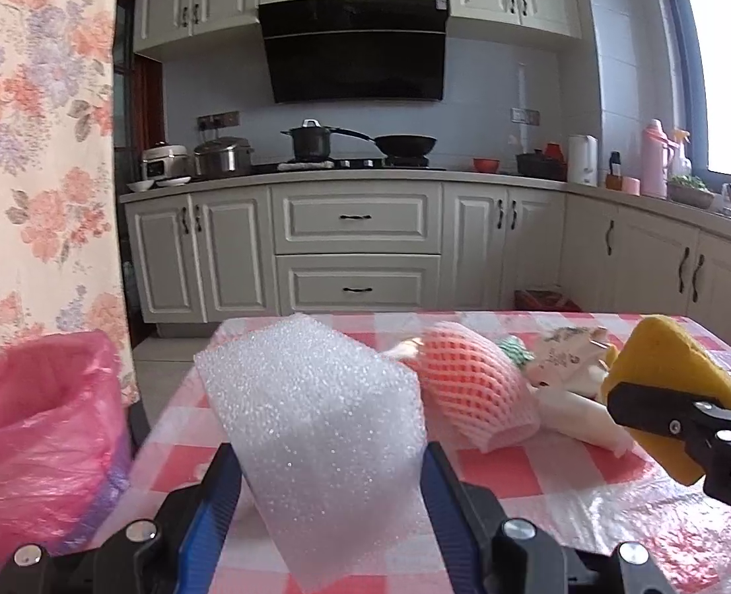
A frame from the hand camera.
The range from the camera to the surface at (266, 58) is 1.80 m.
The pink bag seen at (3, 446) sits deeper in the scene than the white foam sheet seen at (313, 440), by 0.06 m.
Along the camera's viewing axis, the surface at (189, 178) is 1.80 m out.
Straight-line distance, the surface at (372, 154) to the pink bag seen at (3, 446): 2.11 m.
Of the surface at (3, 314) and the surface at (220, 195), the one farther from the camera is the surface at (220, 195).
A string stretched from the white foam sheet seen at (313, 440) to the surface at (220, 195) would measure 1.81 m.
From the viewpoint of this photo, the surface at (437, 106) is 2.04 m away.
